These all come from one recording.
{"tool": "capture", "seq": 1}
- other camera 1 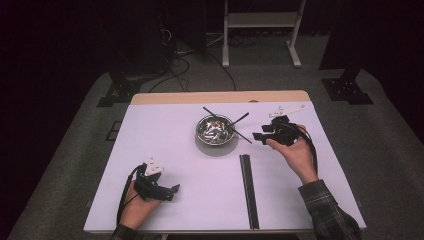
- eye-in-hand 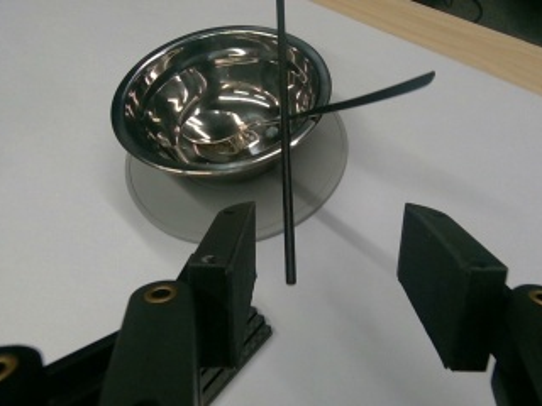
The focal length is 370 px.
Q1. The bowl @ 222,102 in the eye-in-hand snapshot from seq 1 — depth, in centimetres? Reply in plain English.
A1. 28.1 cm or so.

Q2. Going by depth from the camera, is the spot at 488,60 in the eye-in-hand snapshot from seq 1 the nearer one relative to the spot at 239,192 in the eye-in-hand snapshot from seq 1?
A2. no

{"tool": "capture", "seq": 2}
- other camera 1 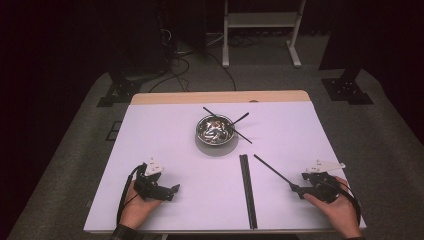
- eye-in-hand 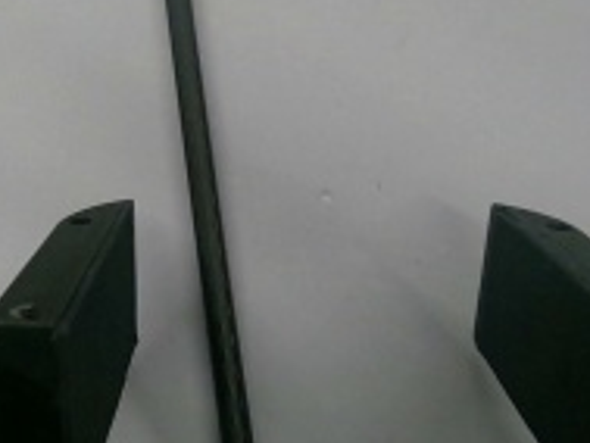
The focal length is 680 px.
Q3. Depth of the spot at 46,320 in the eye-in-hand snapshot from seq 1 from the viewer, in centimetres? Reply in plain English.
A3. 21.7 cm.

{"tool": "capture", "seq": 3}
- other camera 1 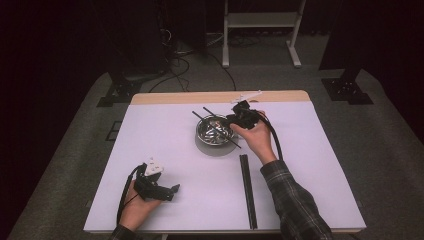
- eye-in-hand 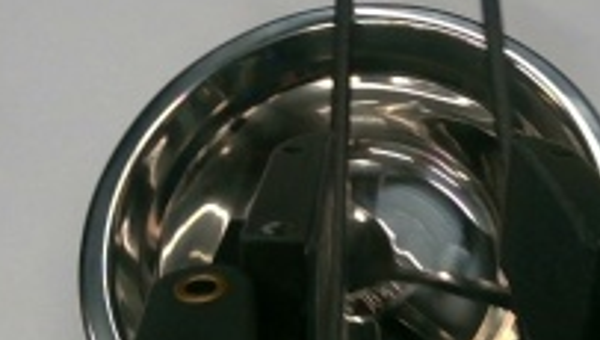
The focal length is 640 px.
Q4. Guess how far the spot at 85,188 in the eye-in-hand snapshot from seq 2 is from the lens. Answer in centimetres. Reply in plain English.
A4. Approximately 12.5 cm.

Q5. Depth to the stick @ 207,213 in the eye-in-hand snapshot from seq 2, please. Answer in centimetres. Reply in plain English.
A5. About 12.4 cm from the camera.

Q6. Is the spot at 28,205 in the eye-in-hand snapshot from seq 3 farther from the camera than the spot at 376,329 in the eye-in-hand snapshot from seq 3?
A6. yes

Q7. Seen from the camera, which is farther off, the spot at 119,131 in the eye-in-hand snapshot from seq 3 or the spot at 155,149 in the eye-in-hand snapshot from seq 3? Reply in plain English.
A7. The spot at 119,131 in the eye-in-hand snapshot from seq 3 is farther.

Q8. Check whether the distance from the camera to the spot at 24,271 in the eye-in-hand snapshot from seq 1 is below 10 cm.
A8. no

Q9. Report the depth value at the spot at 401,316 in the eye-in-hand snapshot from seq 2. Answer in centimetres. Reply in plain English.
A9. I'd say 12.2 cm.

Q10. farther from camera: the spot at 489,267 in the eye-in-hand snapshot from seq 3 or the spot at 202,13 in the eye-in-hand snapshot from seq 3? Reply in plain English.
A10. That's the spot at 202,13 in the eye-in-hand snapshot from seq 3.

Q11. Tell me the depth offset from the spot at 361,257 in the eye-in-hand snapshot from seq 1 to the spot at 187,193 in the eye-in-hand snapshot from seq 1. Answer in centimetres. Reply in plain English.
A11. 3.3 cm farther.

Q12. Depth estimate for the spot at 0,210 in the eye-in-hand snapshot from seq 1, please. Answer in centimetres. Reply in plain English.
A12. It's roughly 26.5 cm from the lens.

